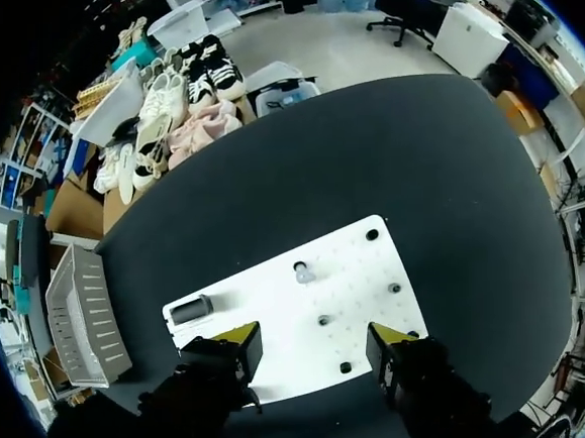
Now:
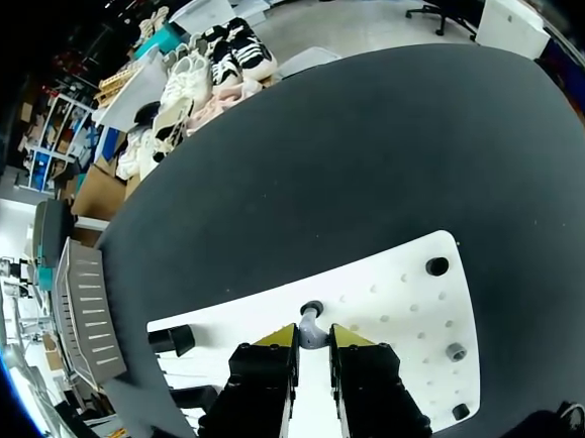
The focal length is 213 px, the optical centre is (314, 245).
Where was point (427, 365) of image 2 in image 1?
[377, 299]
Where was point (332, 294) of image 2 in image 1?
[310, 256]
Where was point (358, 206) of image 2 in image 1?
[321, 204]
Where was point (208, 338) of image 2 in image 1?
[224, 304]
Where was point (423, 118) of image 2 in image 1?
[363, 145]
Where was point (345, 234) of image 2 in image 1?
[314, 221]
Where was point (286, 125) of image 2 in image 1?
[272, 152]
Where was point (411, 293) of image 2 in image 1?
[358, 251]
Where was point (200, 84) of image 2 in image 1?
[177, 101]
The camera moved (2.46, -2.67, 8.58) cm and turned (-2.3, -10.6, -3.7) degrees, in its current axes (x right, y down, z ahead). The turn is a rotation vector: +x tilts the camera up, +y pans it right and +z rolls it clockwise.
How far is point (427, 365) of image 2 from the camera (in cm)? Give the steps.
In image 1: (377, 299)
Lens distortion: too large to triangulate
Depth ≈ 11.1 cm
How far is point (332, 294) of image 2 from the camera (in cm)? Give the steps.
In image 1: (310, 256)
Lens distortion: small
With the camera's turn undone = (310, 256) rotated by (2.3, 10.6, 3.7) degrees = (349, 249)
Disparity in y = 249 − 294 = -45 px
Pixels from centre = 249 − 245 = 4 px
Depth = (focal length × move down − pixels from centre × move ahead) / disparity = (213 × (-2.67) − 4 × 8.58) / (-45) = (-568.71 − 34.32) / (-45) = -603.03 / (-45) = 13.4 cm
